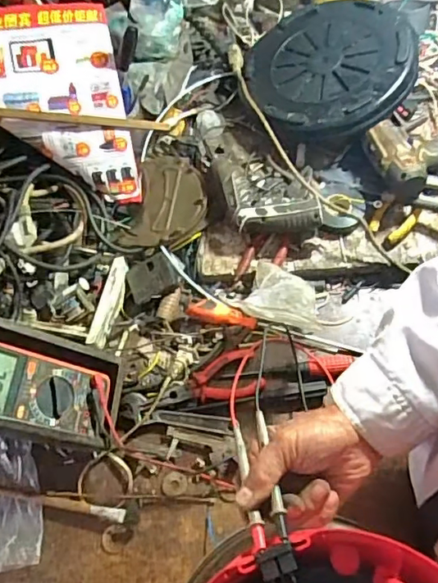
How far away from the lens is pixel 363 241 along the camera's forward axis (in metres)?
0.684

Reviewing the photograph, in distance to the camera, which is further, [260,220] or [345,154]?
[345,154]

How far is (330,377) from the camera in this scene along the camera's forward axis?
2.046 feet

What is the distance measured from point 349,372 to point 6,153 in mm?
502

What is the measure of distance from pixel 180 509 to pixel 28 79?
0.542 m

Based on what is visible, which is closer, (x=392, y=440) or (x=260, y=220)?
(x=392, y=440)

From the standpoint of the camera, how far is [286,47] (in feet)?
2.468

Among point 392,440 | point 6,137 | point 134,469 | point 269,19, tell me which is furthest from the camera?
point 269,19

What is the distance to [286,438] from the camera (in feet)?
1.394

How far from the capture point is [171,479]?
0.598 meters

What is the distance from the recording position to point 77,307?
0.648 meters

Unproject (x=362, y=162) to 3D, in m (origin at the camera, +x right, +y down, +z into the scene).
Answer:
(0.204, -0.183, 0.723)

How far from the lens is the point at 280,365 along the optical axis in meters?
0.641

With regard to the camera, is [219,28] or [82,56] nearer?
[82,56]

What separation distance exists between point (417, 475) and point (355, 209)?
1.118ft

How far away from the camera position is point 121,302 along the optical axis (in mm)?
674

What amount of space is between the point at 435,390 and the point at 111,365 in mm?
351

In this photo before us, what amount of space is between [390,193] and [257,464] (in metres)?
0.409

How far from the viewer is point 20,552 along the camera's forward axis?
1.844 ft

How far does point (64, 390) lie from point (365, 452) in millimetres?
324

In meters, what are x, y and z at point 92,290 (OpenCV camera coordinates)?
(-0.158, -0.002, 0.668)

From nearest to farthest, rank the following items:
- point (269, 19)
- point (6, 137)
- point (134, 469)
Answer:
1. point (134, 469)
2. point (6, 137)
3. point (269, 19)

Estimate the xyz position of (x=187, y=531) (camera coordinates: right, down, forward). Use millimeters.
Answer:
(-33, 256, 575)
